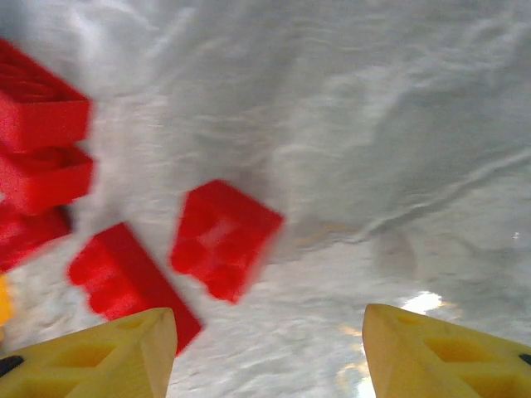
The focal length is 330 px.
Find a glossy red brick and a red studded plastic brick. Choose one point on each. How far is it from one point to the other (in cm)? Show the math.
Glossy red brick: at (45, 112), depth: about 12.3 cm
Red studded plastic brick: at (227, 231), depth: about 10.7 cm
Offset in the image plane: about 8.4 cm
Depth offset = 12.3 - 10.7 = 1.6 cm
Distance = sqrt(offset in the image plane^2 + depth offset^2) = sqrt(8.4^2 + 1.6^2) = 8.6 cm
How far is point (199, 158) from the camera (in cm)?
12.4
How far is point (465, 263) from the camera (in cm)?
9.5
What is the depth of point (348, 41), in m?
0.090
